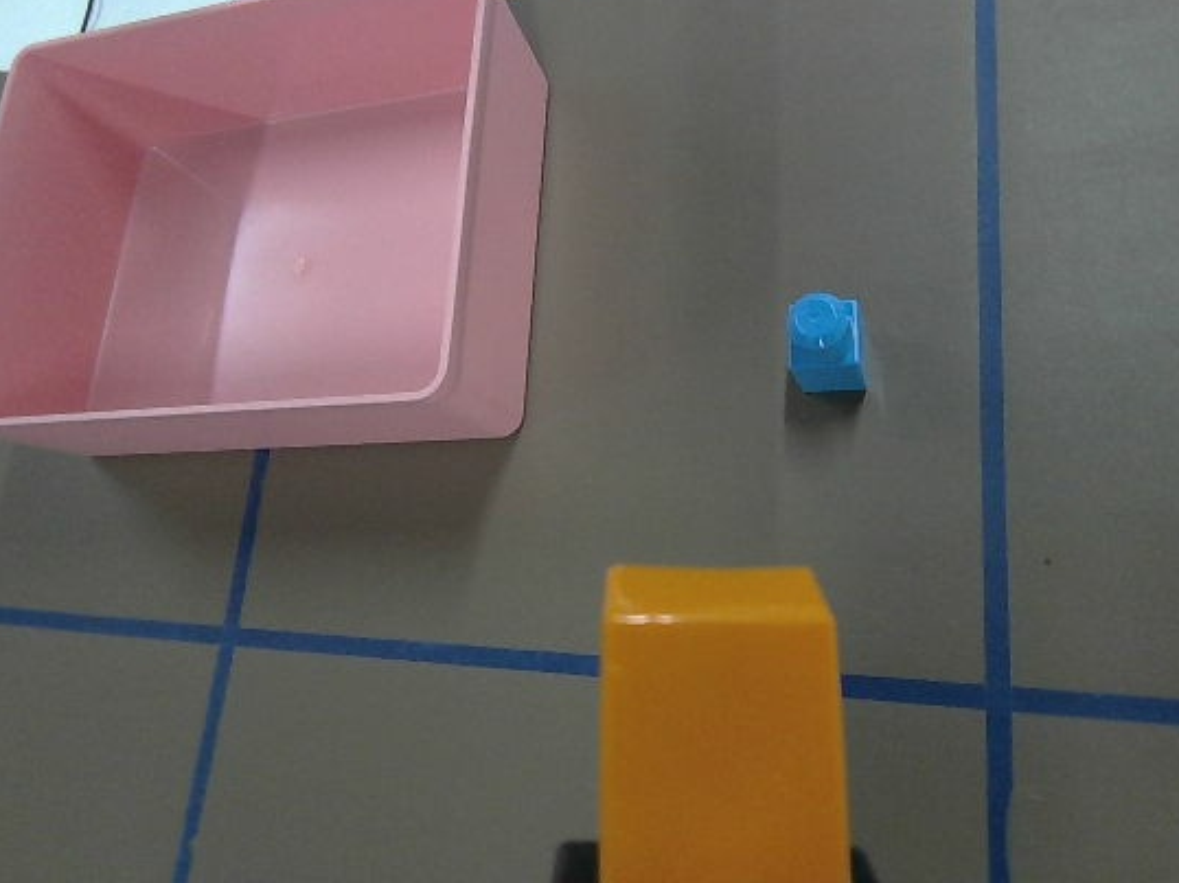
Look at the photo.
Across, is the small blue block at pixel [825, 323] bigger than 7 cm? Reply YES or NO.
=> NO.
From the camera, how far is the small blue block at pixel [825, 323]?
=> 43.7 cm.
